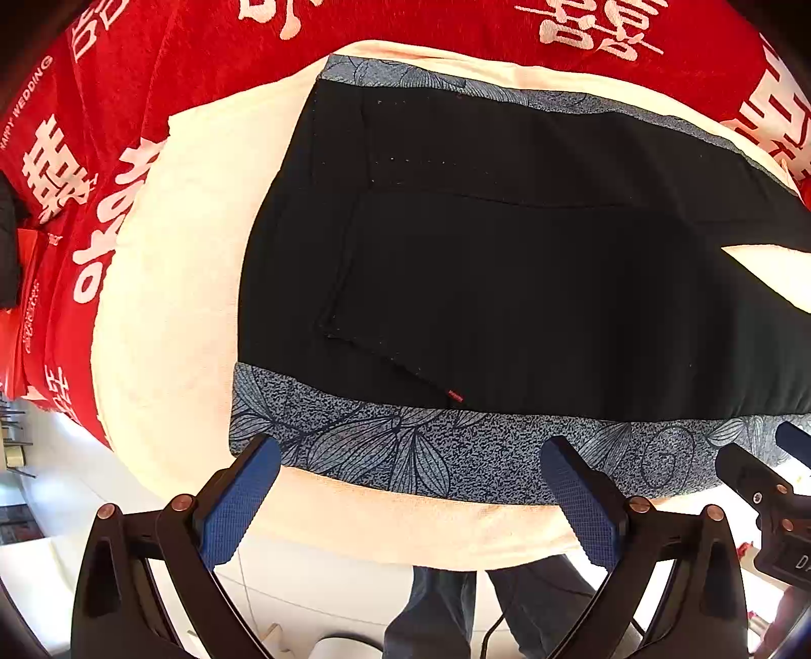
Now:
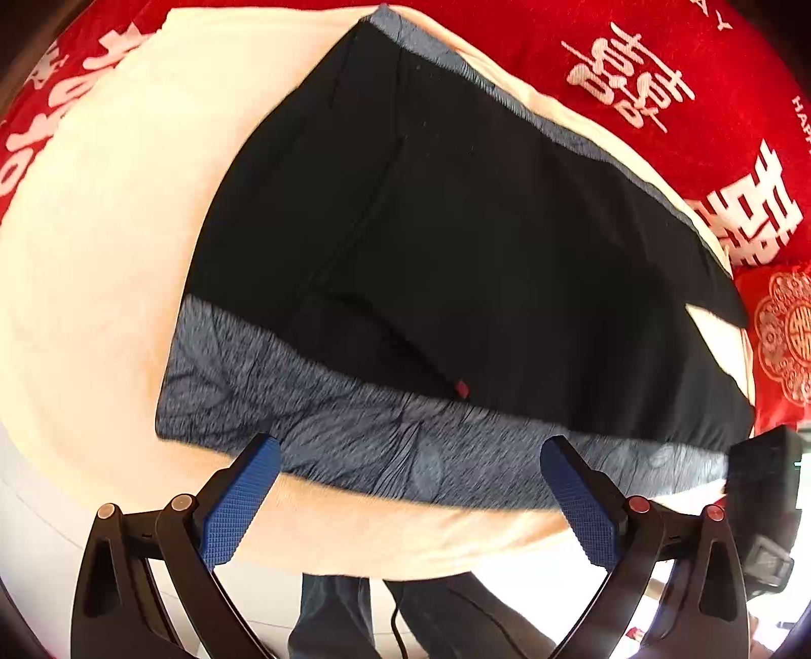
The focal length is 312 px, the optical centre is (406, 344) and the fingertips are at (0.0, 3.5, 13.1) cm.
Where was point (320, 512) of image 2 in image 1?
[362, 507]
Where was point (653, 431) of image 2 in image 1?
[710, 406]
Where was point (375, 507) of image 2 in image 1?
[403, 502]
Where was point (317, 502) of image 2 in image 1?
[356, 498]
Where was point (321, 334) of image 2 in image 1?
[327, 367]
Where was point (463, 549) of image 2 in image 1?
[506, 542]
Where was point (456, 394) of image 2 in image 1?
[451, 401]
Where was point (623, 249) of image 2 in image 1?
[637, 206]
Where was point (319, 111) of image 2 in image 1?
[299, 187]
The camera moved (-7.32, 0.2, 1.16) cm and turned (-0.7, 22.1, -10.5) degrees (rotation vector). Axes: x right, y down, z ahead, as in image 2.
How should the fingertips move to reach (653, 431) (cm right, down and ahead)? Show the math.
In image 1: (710, 406)
Lens distortion: noticeable, but triangulation still works here
With the camera's turn undone = (710, 406) rotated by (0.7, -22.1, 10.5) degrees = (522, 421)
Disparity in x = 522 - 653 = -131 px
Pixels from centre = 522 - 406 = 116 px
Depth = (focal length * move right - pixels from centre * move ahead) / disparity = (312 * (-7.32) - 116 * 1.16) / (-131) = (-2283.84 - 134.56) / (-131) = -2418.4 / (-131) = 18.5 cm
Right of the camera ~ 19.8 cm
Down from the camera ~ 7.0 cm
From the fingertips = (right, down, depth) - fingertips = (19.8, 7.0, 18.5) - (0.0, 3.5, 13.1) = (19.8, 3.5, 5.4) cm
Between the fingers? no
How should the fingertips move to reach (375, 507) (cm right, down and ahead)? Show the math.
In image 1: (403, 502)
Lens distortion: noticeable, but triangulation still works here
With the camera's turn undone = (403, 502) rotated by (0.7, -22.1, 10.5) degrees = (244, 498)
Disparity in x = 244 - 375 = -131 px
Pixels from centre = 244 - 406 = -162 px
Depth = (focal length * move right - pixels from centre * move ahead) / disparity = (312 * (-7.32) - (-162) * 1.16) / (-131) = (-2283.84 - (-187.92)) / (-131) = -2095.92 / (-131) = 16.0 cm
Right of the camera ~ -1.8 cm
Down from the camera ~ 9.3 cm
From the fingertips = (right, down, depth) - fingertips = (-1.8, 9.3, 16.0) - (0.0, 3.5, 13.1) = (-1.8, 5.8, 2.9) cm
Between the fingers? no
